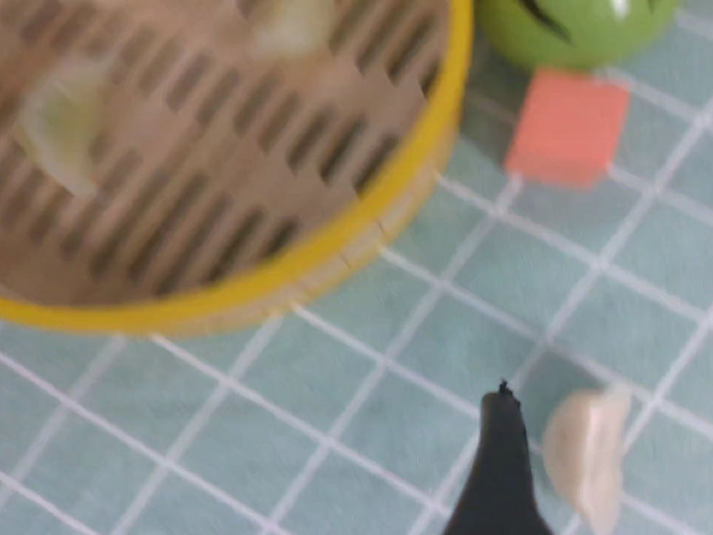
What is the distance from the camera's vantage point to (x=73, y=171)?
262 mm

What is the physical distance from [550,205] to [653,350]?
6.9 centimetres

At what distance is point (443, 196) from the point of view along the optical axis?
274mm

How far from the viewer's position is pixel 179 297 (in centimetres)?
20.9

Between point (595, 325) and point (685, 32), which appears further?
point (685, 32)

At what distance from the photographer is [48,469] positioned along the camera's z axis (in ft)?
0.889

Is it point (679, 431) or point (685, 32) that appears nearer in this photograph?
point (679, 431)

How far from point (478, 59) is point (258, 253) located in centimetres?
12.5

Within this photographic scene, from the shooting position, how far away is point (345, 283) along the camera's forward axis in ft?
0.889

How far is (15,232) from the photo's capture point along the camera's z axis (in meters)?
0.259

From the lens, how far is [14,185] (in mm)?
263

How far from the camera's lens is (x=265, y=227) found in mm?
255

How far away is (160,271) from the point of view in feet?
0.835

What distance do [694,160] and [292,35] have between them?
6.62 inches

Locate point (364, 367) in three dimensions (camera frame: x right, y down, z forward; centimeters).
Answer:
(0.3, 3.9, 26.4)

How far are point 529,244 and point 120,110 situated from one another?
6.57 inches

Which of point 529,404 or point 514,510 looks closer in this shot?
point 514,510

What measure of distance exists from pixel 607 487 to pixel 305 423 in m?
0.114

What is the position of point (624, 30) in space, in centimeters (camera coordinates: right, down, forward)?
(9.1, -8.0, 22.5)

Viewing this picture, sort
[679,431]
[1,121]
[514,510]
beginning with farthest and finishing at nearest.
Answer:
[1,121], [679,431], [514,510]

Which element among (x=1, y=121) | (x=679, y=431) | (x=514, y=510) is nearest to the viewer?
(x=514, y=510)

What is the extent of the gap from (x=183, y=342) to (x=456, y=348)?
0.357 feet

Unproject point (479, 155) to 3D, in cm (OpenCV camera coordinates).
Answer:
(5.1, -4.6, 27.6)
